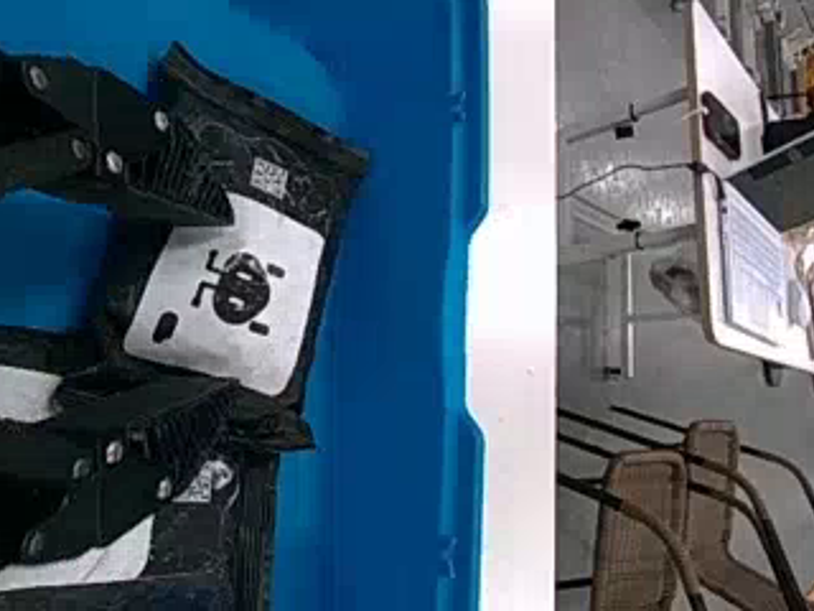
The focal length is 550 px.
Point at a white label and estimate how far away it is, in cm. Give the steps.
Location: (220, 322)
Opposite edges: (155, 264), (307, 315)
Size in pixels = sqrt((307 - 155)**2 + (315 - 264)**2) = 160 px
Real size ~ 6.1 cm
Depth = focal length * real size / size in pixels = 550 * 6.1 / 160 = 21.0 cm
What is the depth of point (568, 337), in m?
1.918
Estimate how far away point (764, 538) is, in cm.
125.2
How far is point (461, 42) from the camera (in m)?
0.239
